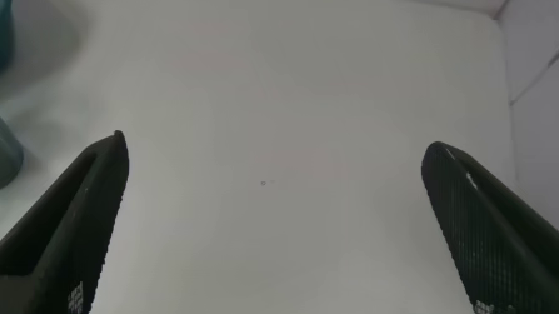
The spot at pixel (412, 242) or the spot at pixel (258, 89), which one's closer?
A) the spot at pixel (258, 89)
B) the spot at pixel (412, 242)
Answer: B
Quick one: depth of the spot at pixel (518, 285)?
A) 19.6 inches
B) 3.3 inches
C) 6.0 inches
D) 10.9 inches
Answer: B
which one is more distant the spot at pixel (335, 73) or the spot at pixel (498, 257)
A) the spot at pixel (335, 73)
B) the spot at pixel (498, 257)
Answer: A
depth from camera for the spot at pixel (98, 31)
A) 11.6 inches
B) 18.5 inches
C) 7.2 inches
Answer: B
What is the true 3D distance from the spot at pixel (210, 0) to the spot at pixel (98, 31)?
A) 3.4 inches
B) 5.6 inches
C) 9.2 inches
D) 15.0 inches
Answer: B
